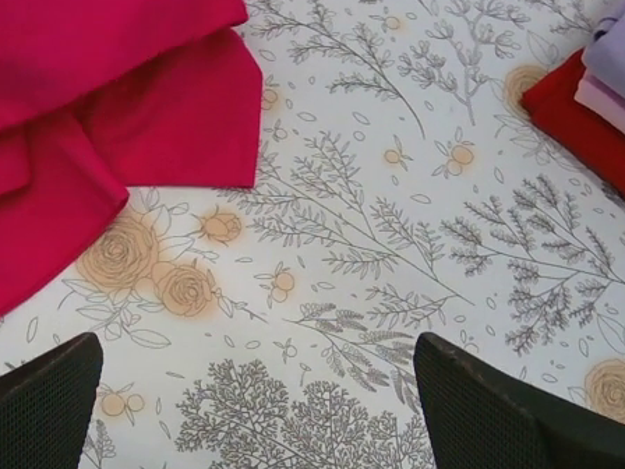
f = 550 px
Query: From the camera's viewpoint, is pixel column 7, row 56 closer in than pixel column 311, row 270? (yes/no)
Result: yes
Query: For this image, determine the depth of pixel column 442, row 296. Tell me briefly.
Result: Around 30.3 cm.
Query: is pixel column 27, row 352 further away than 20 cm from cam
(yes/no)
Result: yes
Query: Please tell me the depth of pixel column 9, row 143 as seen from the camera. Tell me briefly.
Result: Looks like 25.1 cm.
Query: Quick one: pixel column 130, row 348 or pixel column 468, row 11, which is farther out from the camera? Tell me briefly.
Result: That's pixel column 468, row 11.
